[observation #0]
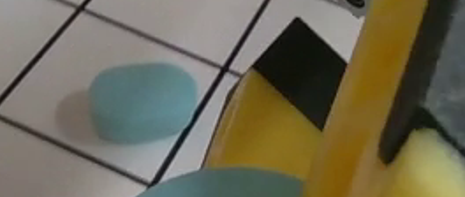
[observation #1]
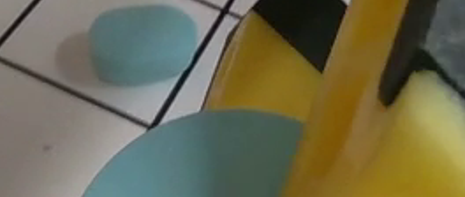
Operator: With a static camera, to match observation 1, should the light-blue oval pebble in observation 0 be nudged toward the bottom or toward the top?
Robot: Toward the top.
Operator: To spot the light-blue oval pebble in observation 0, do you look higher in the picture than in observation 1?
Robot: No.
